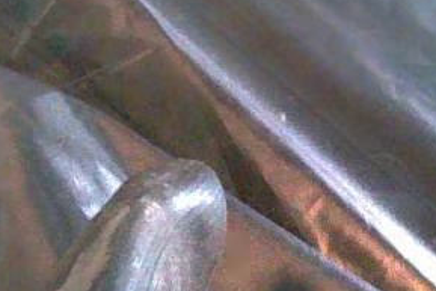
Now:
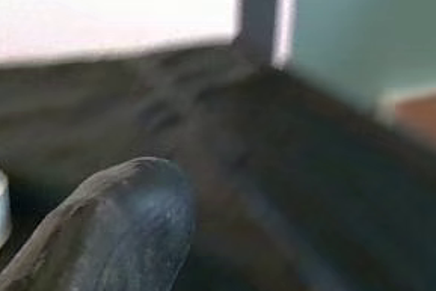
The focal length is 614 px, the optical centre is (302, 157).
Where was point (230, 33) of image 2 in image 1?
out of view
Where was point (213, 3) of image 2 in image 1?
out of view
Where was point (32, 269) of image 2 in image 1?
on the gripper
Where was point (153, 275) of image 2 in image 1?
on the gripper
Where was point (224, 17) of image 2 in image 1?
out of view
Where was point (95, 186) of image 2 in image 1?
on the gripper
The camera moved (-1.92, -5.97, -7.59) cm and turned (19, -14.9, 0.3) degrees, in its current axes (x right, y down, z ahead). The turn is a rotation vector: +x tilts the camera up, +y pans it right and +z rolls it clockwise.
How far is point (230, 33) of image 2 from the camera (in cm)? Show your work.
Match in image 1: out of view, so can't triangulate
Depth by eye ≈ 80.2 cm
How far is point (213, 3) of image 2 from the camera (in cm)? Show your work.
Match in image 1: out of view, so can't triangulate
Depth by eye ≈ 77.2 cm
